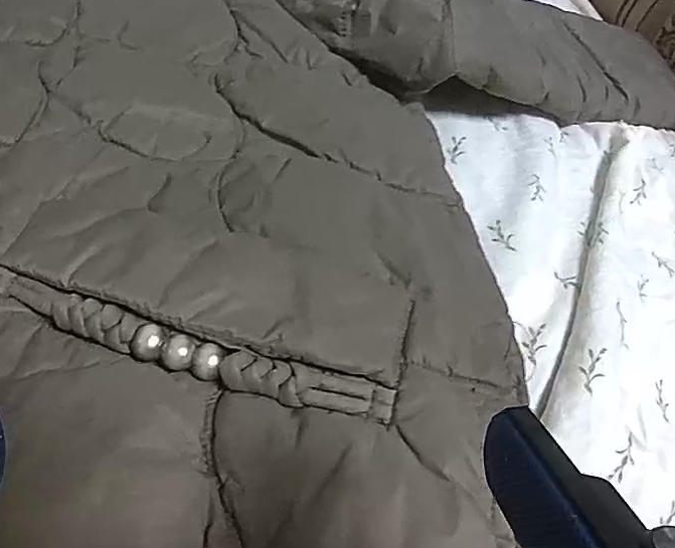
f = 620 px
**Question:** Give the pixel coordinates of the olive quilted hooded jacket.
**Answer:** (13,145)

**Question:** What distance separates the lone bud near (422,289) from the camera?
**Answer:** not visible

